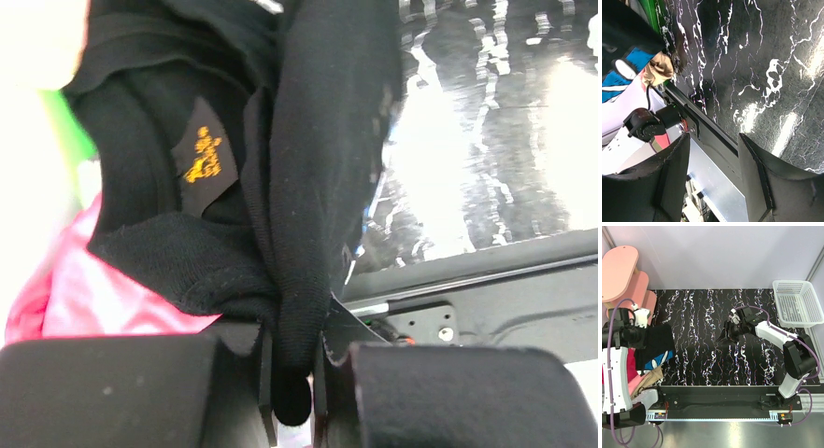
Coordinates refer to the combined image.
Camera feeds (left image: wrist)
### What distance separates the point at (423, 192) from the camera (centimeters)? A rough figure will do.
approx. 38 cm

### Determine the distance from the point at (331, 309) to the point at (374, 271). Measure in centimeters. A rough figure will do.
approx. 33 cm

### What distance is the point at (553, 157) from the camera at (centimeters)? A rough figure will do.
approx. 36 cm

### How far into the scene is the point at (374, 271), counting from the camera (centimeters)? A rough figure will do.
approx. 42 cm

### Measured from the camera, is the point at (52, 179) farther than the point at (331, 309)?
yes

